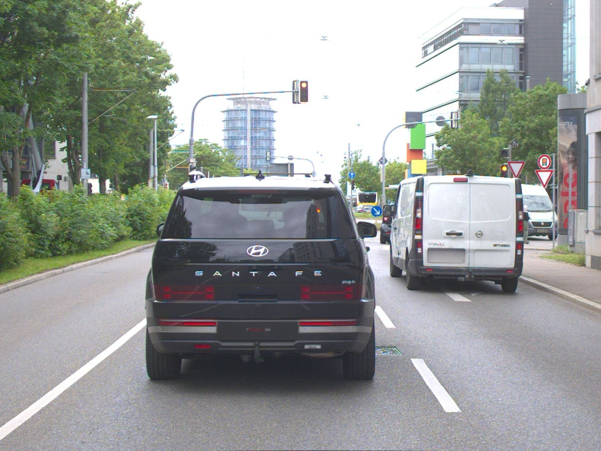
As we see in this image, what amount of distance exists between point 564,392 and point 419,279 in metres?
11.3

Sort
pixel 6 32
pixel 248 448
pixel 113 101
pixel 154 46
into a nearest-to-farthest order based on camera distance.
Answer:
1. pixel 248 448
2. pixel 6 32
3. pixel 113 101
4. pixel 154 46

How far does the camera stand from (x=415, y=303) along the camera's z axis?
63.3 feet

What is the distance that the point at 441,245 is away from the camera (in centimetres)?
2069

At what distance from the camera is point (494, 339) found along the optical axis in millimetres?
14506

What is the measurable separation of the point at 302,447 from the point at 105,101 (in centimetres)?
6511

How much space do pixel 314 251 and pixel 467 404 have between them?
1.67 m

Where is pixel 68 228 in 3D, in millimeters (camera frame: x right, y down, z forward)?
(-5401, 65, 30008)

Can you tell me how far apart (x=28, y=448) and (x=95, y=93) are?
59.9 metres

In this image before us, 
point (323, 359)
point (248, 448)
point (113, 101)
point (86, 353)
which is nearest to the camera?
point (248, 448)

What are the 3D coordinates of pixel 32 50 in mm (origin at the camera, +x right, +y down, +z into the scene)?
(-9712, -6281, 46767)

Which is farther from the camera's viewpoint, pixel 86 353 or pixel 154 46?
pixel 154 46

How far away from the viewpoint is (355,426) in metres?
8.88

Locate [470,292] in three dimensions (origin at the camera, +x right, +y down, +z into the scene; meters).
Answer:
(2.82, 1.11, 21.42)

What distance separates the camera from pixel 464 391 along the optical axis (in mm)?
10458

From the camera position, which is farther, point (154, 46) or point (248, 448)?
point (154, 46)

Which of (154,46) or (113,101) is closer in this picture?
(113,101)

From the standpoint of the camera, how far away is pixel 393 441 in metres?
8.31

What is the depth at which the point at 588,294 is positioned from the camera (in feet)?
66.4

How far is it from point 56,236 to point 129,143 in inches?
1979

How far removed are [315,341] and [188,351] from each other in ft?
3.11

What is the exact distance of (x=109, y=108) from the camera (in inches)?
2734

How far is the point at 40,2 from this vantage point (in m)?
45.7
